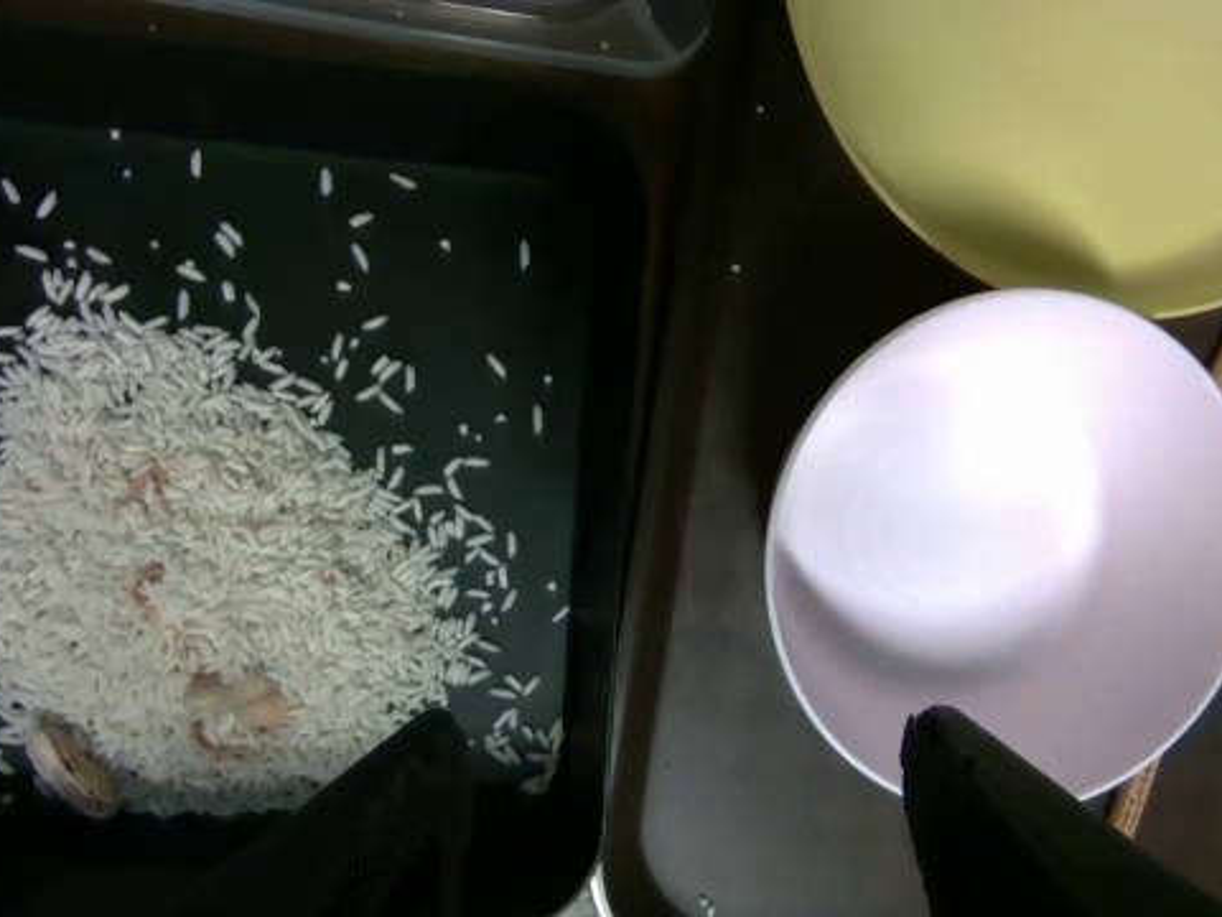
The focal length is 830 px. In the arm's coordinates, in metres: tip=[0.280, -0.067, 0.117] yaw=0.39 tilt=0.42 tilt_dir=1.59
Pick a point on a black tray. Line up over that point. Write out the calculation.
Black tray: at (21, 90)
Spot straight below the gripper: (605, 568)
Gap right in the image ≈ -0.131 m
Gap up in the image ≈ 0.109 m
Image right, in the arm's axes = (cos(yaw), sin(yaw)) = (cos(0.39), sin(0.39)) = (0.925, 0.380)
Image up, in the arm's axes = (-sin(yaw), cos(yaw)) = (-0.380, 0.925)
Move = gap right × image right + gap up × image up = -0.131 × (0.925, 0.380) + 0.109 × (-0.380, 0.925) = (-0.163, 0.051) m
Target = tip + move = (0.280, -0.067) + (-0.163, 0.051) = (0.117, -0.016) m
Length of the move = √((-0.163)² + 0.051²) = 0.171 m
Already lined up (within 0.02 m)? 0.171 ≥ 0.02, so no
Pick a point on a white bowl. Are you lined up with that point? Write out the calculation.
White bowl: at (1017, 536)
Spot straight below the gripper: (605, 568)
Gap right in the image ≈ 0.115 m
Gap up in the image ≈ 0.004 m
Image right, in the arm's axes = (cos(yaw), sin(yaw)) = (cos(0.39), sin(0.39)) = (0.925, 0.380)
Image up, in the arm's axes = (-sin(yaw), cos(yaw)) = (-0.380, 0.925)
Move = gap right × image right + gap up × image up = 0.115 × (0.925, 0.380) + 0.004 × (-0.380, 0.925) = (0.105, 0.047) m
Target = tip + move = (0.280, -0.067) + (0.105, 0.047) = (0.385, -0.020) m
Length of the move = √(0.105² + 0.047²) = 0.115 m
Lined up (within 0.02 m)? 0.115 ≥ 0.02, so no
